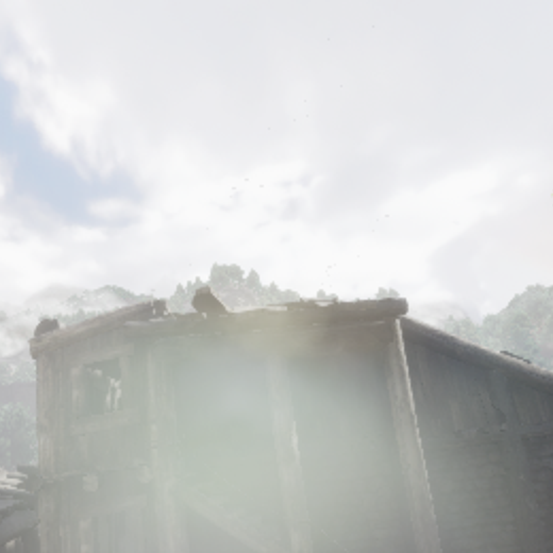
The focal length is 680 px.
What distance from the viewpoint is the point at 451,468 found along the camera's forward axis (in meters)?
14.3

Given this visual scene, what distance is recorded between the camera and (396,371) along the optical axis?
1264cm

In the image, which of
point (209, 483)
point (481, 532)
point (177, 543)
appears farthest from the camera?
point (481, 532)

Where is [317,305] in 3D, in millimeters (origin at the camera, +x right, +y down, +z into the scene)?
(752, 682, 12654)

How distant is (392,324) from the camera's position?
42.3ft

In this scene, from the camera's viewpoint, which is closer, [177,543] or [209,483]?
[177,543]

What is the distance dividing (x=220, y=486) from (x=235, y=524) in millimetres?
2315

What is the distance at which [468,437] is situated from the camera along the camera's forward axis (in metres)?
13.9

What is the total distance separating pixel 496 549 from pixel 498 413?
287 cm

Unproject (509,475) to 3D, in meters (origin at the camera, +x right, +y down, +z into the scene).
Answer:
(4.95, 4.39, 14.21)

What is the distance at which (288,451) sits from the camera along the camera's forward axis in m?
12.1

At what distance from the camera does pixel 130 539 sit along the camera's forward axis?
18.6 m

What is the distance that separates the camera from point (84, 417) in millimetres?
12396

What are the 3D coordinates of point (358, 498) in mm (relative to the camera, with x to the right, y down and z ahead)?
(1734, 4883, 14070)

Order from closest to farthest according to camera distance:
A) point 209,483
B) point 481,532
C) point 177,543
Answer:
point 177,543
point 209,483
point 481,532

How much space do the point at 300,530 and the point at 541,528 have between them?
220 inches

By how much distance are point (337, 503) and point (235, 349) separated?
168 inches

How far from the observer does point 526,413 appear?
14.7m

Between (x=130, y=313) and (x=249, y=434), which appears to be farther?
(x=249, y=434)

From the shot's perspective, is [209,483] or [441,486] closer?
[209,483]

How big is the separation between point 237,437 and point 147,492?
276 centimetres

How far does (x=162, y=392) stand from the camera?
12.4m

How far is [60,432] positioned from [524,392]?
9.79 m
